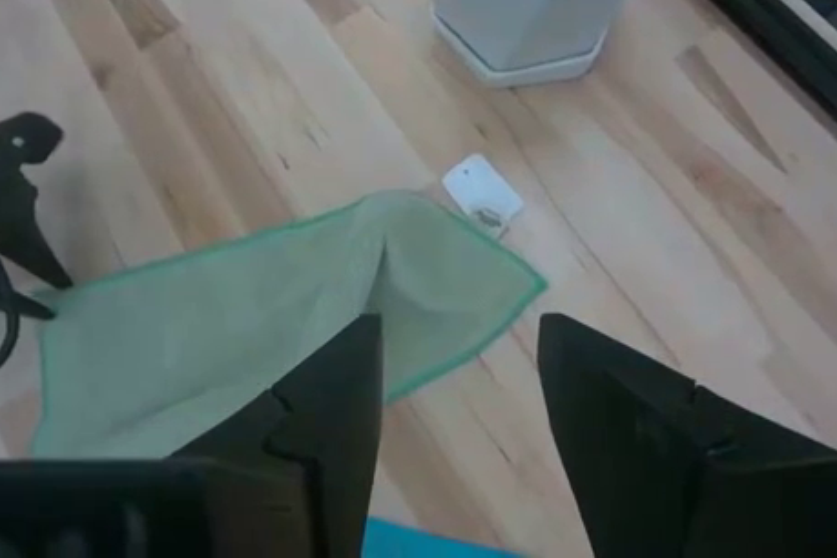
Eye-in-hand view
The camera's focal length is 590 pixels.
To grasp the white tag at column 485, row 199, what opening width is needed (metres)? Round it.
It measures about 0.03 metres.
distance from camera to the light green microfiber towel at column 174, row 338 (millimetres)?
I'd say 408 millimetres.
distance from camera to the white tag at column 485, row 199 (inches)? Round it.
Close to 16 inches.
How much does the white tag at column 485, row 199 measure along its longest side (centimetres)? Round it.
close to 5 centimetres
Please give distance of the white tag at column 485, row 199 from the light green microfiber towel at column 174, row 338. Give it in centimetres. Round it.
Just about 24 centimetres.
